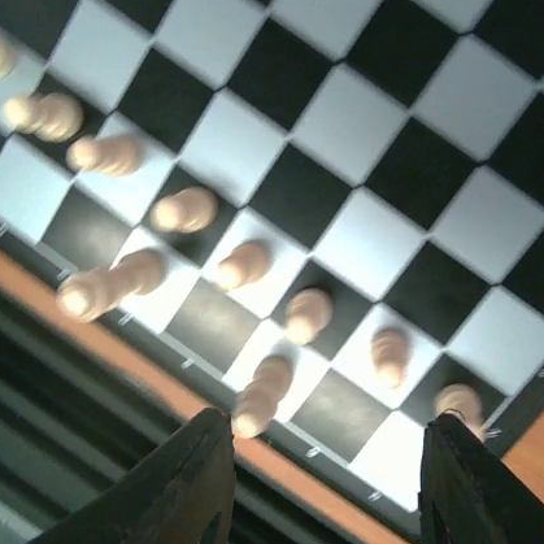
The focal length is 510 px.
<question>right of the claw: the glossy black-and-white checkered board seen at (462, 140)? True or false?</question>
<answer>True</answer>
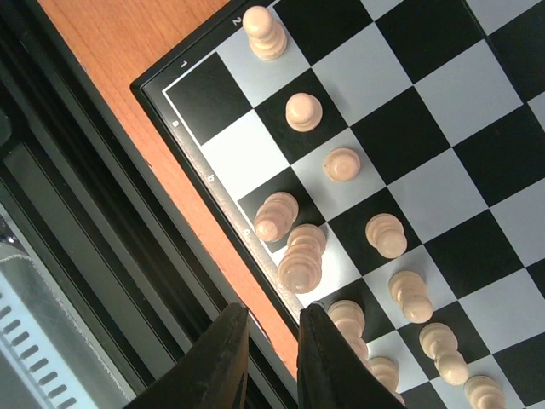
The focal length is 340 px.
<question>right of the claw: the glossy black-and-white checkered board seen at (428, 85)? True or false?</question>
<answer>True</answer>
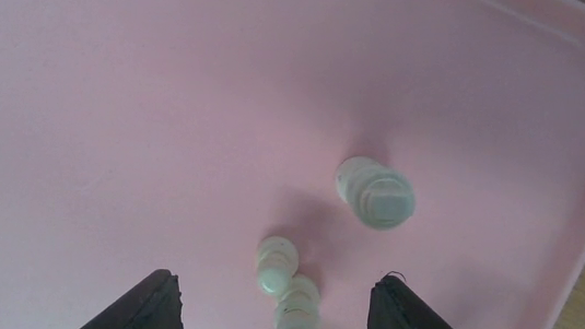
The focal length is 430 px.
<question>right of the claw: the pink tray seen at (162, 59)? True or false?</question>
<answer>False</answer>
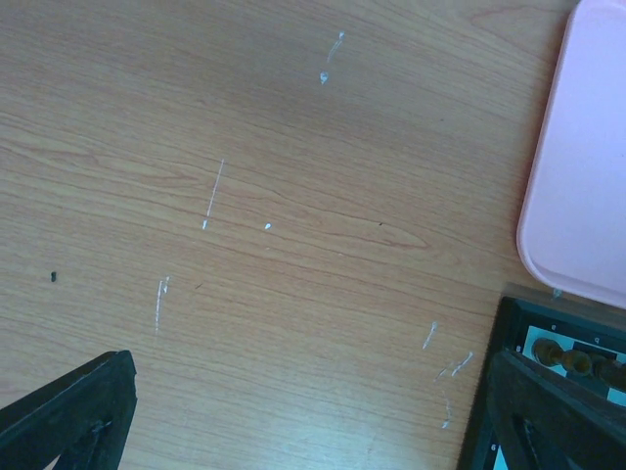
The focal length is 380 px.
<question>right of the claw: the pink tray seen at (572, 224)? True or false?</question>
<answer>True</answer>
